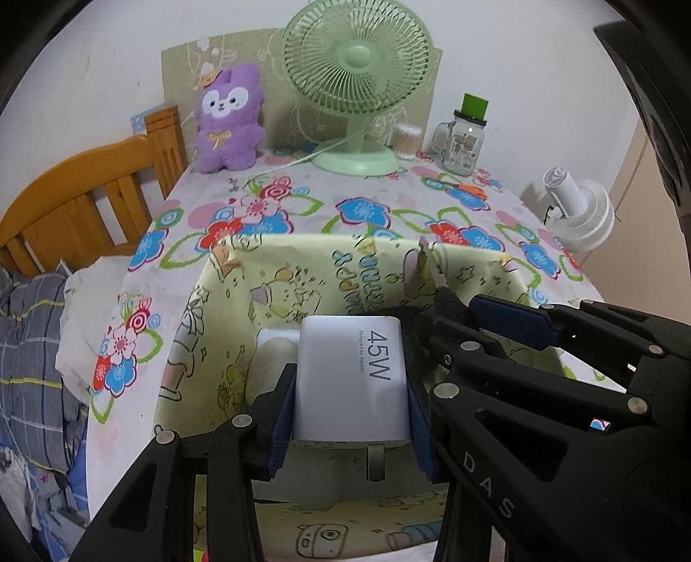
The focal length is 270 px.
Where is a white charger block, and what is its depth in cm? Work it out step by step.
Location: (351, 393)
Edges: (296, 381), (406, 382)
Size in pixels = √((406 - 296)² + (382 - 381)²) = 110 px
True size ≈ 4.3 cm
Depth = focal length · true size / size in pixels = 270 · 4.3 / 110 = 10.6 cm
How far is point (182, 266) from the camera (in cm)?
25.9
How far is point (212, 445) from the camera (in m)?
0.062
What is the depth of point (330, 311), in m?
0.188
